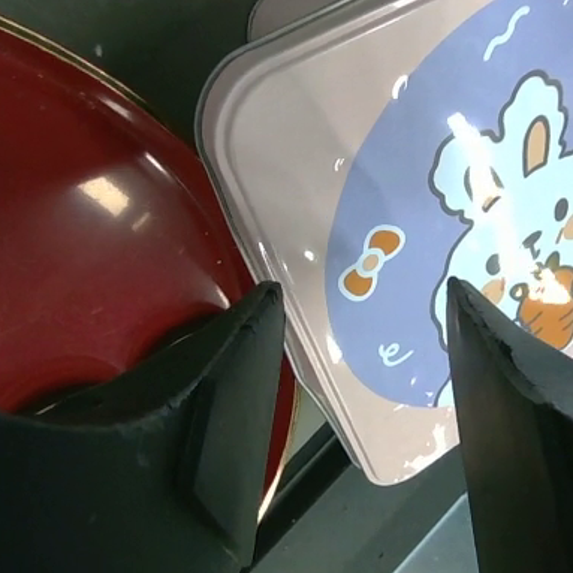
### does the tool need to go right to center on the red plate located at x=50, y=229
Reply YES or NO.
NO

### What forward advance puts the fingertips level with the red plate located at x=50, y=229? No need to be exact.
Still 1 inch.

